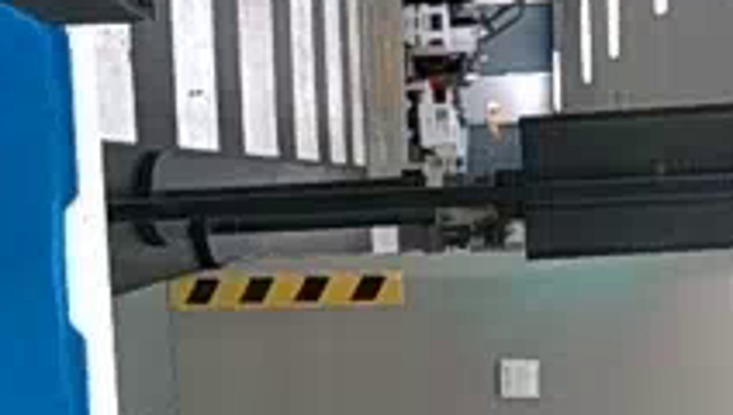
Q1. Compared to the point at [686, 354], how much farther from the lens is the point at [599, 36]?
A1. around 604cm

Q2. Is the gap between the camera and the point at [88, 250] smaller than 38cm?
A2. no

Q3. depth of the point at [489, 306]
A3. around 244cm

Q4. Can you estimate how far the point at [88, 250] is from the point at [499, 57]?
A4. around 930cm

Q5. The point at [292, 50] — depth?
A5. around 439cm

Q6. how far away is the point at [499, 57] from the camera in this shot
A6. around 952cm

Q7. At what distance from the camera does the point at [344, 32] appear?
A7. around 613cm

